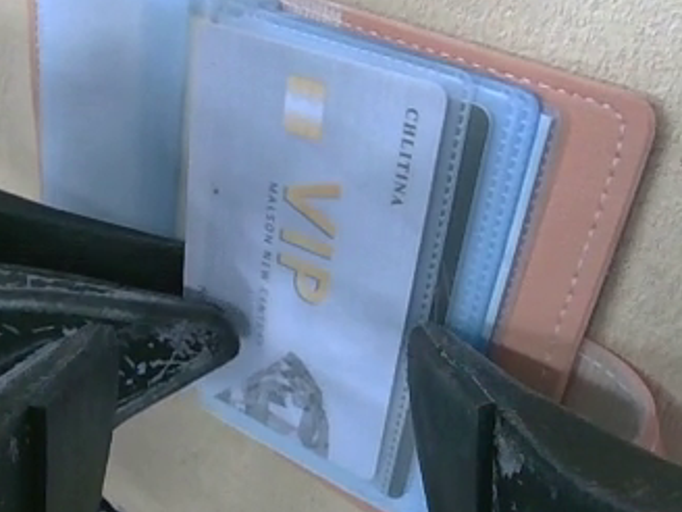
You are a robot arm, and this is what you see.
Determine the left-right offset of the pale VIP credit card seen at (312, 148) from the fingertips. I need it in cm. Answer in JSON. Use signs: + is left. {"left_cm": -0.9}
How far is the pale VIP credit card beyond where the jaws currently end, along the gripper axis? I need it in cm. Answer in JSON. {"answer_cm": 3.0}
